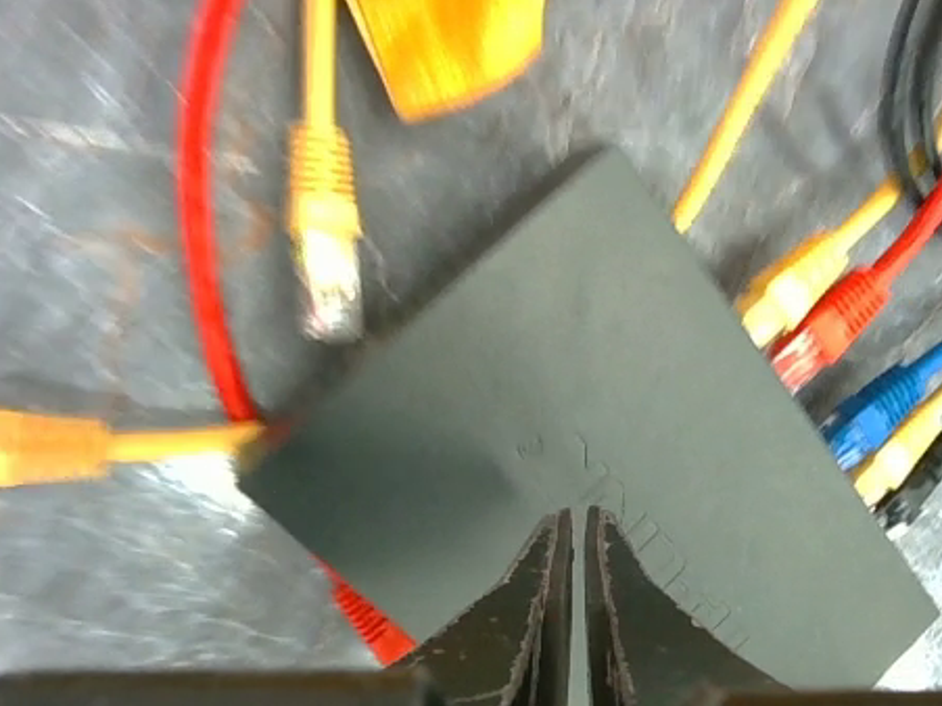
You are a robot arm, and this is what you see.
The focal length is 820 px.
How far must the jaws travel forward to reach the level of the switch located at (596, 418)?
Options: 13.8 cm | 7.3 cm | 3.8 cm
3.8 cm
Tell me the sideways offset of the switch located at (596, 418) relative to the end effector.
0.4 cm to the right.
